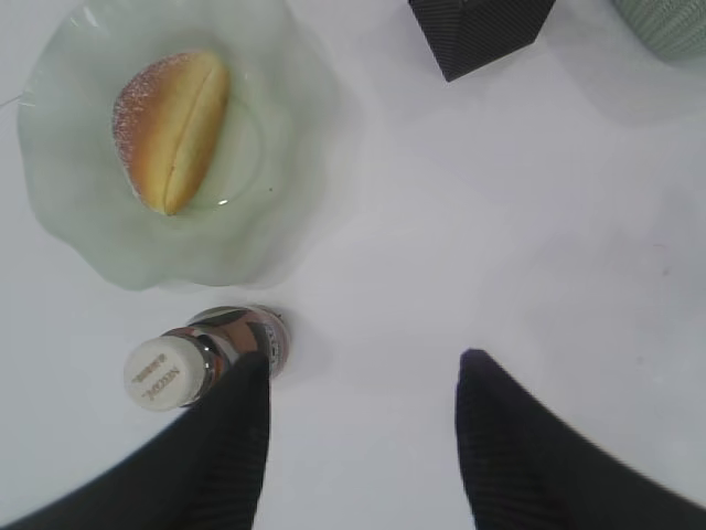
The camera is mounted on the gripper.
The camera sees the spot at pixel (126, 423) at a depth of 402 mm.
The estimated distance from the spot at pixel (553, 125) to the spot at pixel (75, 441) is 420 mm.
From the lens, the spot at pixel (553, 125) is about 398 mm away.
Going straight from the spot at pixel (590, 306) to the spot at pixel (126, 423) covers 345 mm.
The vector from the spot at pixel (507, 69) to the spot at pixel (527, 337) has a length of 197 mm.
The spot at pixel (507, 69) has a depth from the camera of 405 mm.
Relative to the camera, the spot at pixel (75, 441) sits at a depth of 404 mm.
